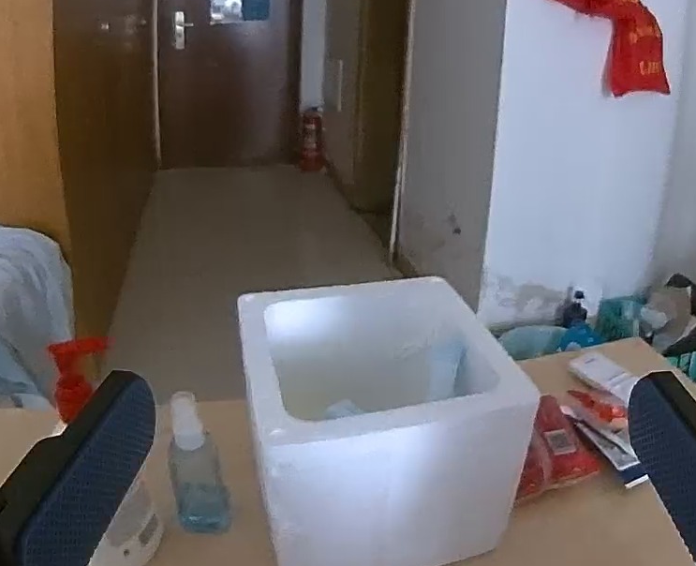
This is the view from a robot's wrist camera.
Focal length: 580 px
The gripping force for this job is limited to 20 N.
What depth would a depth sensor at the camera report for the red soft packet at (560, 451)?

46.1 cm

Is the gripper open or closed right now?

It is open.

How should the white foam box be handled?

Gently, without squeezing its walls hard.

Of the blue liquid bottle at (198, 471) and pixel (253, 77), which has the smaller depth?

The blue liquid bottle at (198, 471)

Can you tell how far the white foam box at (386, 494) is from the camera?

34.0 cm

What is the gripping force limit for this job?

The gripping force limit is 20 N.

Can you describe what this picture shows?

An open white foam box stands on a light wooden table with bottles to its left and red packaging to its right, in front of a hallway leading to a brown door.

